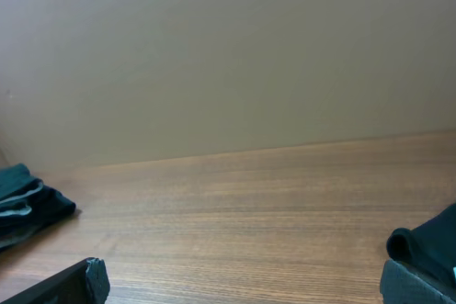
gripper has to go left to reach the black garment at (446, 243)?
No
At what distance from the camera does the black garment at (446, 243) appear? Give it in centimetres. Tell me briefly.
Depth: 29.9 cm.
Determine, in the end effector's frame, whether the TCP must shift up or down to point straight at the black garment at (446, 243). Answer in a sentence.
Shift down.
